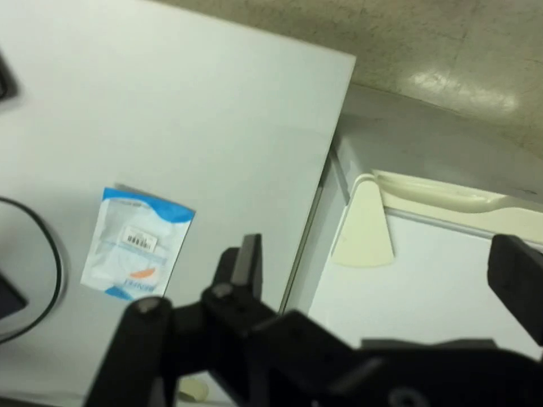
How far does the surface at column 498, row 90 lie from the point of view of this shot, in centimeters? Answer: The camera is 122.2 cm from the surface at column 498, row 90.
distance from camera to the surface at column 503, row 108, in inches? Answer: The surface at column 503, row 108 sits about 48.9 in away.
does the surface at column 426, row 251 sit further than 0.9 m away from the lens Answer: No
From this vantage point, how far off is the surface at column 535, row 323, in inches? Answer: It's 5.0 in away.
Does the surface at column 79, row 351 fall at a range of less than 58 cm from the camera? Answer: No
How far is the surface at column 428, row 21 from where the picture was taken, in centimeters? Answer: Looks like 116.3 cm.
